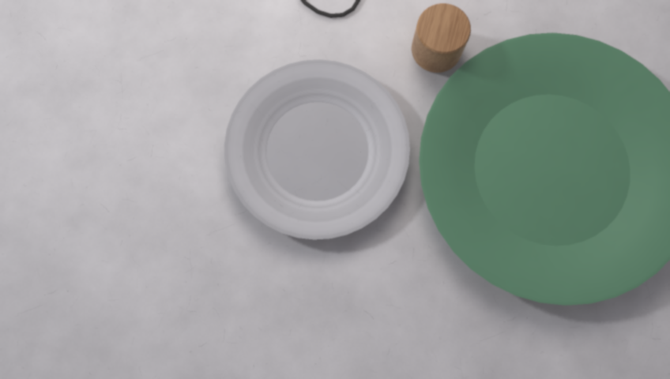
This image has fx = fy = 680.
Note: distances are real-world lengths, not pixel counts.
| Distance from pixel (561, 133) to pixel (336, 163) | 19 cm |
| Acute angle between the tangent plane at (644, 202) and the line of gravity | 70 degrees |
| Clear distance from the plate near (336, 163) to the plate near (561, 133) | 1 cm |
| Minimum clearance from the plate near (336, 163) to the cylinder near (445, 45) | 4 cm |
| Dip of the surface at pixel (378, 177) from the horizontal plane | 20 degrees |
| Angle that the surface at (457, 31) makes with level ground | 0 degrees |
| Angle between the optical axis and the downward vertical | 11 degrees |
